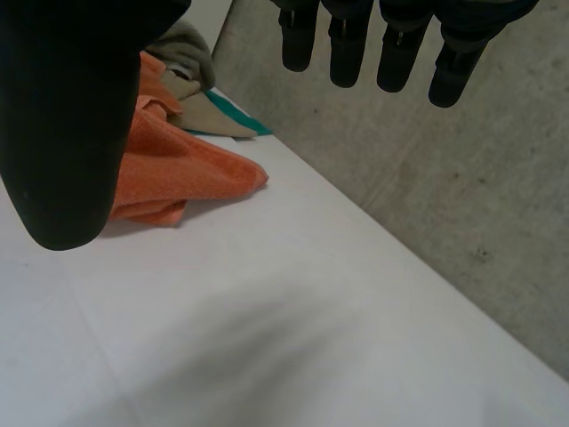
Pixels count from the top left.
How far away from the viewer does pixel (x=394, y=238) sit? Answer: 64.2 cm
i need the depth for pixel (x=545, y=318) Answer: 52.2 cm
Judging from the image, how far is pixel (x=554, y=169) from pixel (x=61, y=408)? Answer: 62.6 cm
Of the two, pixel (x=490, y=145) and pixel (x=154, y=315), which one is farther back? Answer: pixel (x=490, y=145)
Looking at this photo, would you say pixel (x=554, y=169) is nearer to the camera than pixel (x=61, y=408)? Reply YES or NO. Answer: NO
Roughly how far is pixel (x=506, y=302) from pixel (x=545, y=318) in the actual scene? Answer: 5.2 cm
